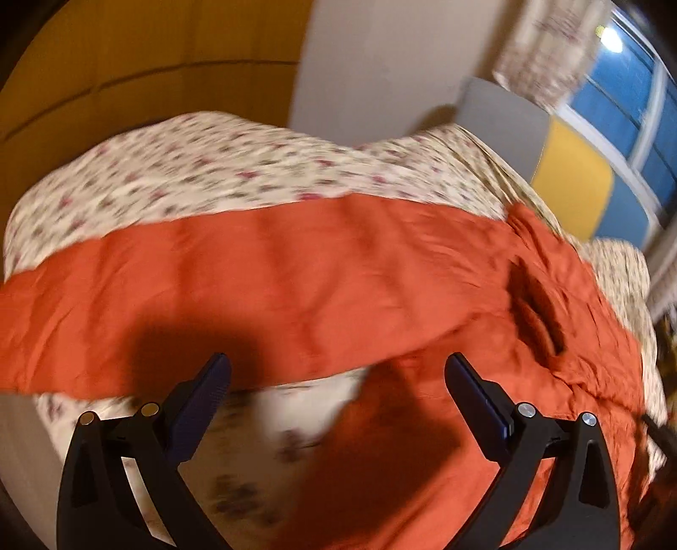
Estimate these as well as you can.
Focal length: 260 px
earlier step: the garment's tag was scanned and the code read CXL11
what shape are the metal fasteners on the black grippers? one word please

round

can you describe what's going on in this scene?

an orange-red padded garment is spread out over a bed with floral fabric, with one sleeve stretched out to the left. two dark gripper tools reach in from the bottom edge. behind the bed there's a brown padded panel, a pale wall, and a window with a curtain.

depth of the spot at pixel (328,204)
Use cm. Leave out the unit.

23.4

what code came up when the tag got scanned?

it was CXL11

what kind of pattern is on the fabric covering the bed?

a floral print

